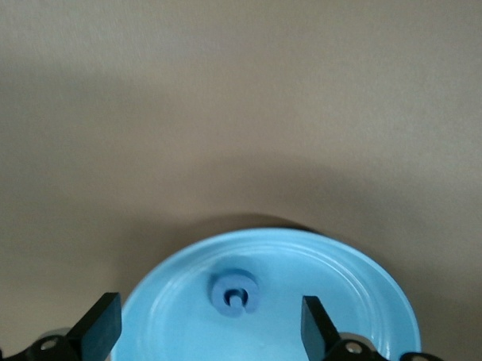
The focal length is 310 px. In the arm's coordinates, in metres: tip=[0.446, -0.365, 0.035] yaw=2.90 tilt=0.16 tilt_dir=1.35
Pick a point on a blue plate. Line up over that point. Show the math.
Blue plate: pixel (178, 337)
Where the gripper would land: (214, 276)
Offset right in the picture ≈ -0.028 m
Offset up in the picture ≈ -0.049 m
Picture right, in the arm's axes = (cos(yaw), sin(yaw)) = (cos(2.90), sin(2.90)) = (-0.971, 0.239)
Picture up, in the arm's axes = (-sin(yaw), cos(yaw)) = (-0.239, -0.971)
Move = offset right × picture right + offset up × picture up = -0.028 × (-0.971, 0.239) + (-0.049) × (-0.239, -0.971) = (0.039, 0.041) m
New position = tip + move = (0.446, -0.365) + (0.039, 0.041) = (0.485, -0.324) m
Distance to move = √(0.039² + 0.041²) = 0.057 m
Lined up before the move (within 0.02 m)? 0.057 ≥ 0.02, so no
